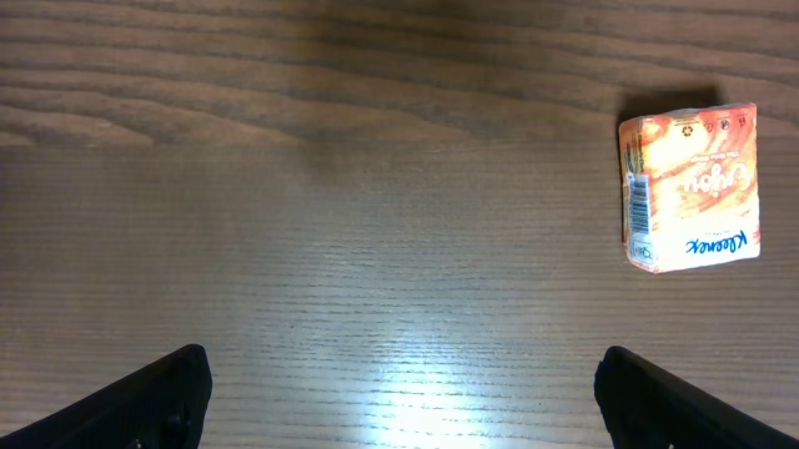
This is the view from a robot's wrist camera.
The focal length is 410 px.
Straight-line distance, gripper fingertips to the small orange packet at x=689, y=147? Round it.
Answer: 17 cm
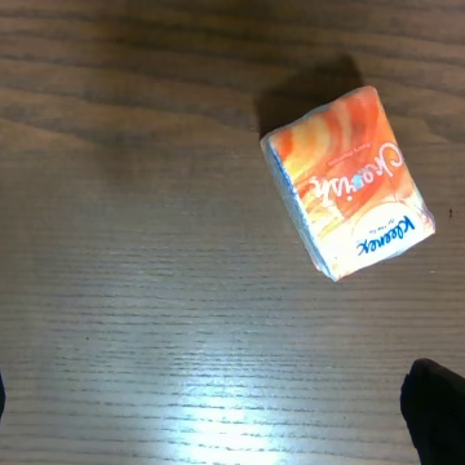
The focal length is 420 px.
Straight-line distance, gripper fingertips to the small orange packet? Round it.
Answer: 12 cm
